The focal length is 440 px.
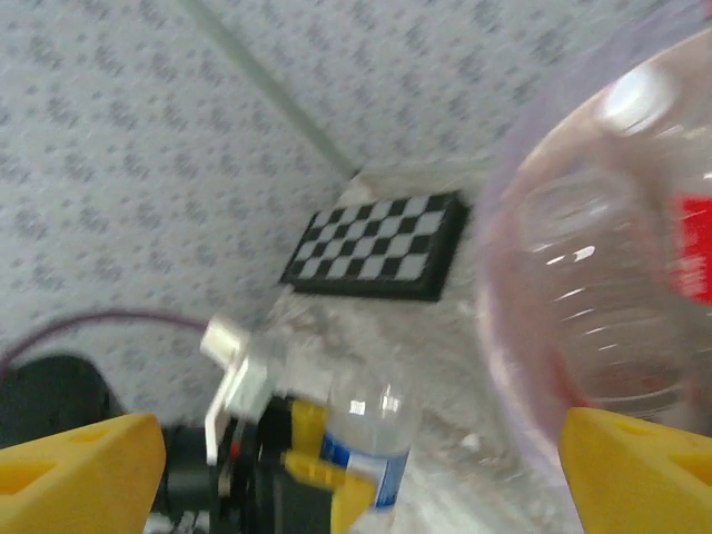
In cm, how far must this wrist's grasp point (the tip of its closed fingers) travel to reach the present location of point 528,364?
12.7

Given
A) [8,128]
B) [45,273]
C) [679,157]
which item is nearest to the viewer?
[679,157]

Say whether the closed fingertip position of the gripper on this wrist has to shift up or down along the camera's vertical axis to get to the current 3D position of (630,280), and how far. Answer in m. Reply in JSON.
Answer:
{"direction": "up", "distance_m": 0.029}

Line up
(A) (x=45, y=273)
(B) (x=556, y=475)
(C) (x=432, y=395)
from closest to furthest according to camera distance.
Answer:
(B) (x=556, y=475), (C) (x=432, y=395), (A) (x=45, y=273)

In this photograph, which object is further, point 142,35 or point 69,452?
point 142,35

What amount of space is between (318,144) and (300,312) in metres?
0.389

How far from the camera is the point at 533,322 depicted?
20.8cm

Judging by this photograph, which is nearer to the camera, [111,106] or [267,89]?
[111,106]

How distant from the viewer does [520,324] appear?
0.203 metres

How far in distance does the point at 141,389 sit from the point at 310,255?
1.322ft

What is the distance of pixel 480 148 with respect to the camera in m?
0.754

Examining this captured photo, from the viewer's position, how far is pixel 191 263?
83.8 centimetres

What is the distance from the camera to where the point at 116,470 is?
77mm

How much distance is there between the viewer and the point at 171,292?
820 mm

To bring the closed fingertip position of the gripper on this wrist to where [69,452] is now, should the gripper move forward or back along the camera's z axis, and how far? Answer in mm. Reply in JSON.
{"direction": "back", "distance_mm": 21}

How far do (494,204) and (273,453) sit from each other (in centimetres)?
23.2

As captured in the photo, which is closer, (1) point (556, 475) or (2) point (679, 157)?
(1) point (556, 475)

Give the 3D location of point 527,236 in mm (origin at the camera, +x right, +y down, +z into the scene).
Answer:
(83, -15, 211)

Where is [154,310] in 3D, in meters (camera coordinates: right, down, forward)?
(-0.378, 0.081, 0.803)

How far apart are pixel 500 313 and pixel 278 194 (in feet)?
2.621

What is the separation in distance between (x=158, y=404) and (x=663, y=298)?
85.5cm

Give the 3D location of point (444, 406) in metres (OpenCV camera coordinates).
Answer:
(0.107, 0.172, 0.536)

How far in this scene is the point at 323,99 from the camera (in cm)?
85.9

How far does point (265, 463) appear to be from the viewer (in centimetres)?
25.6

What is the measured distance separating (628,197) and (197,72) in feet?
2.647

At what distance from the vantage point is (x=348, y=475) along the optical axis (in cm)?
26.9

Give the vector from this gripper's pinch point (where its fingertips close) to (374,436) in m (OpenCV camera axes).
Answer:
(0.010, 0.072, 0.182)
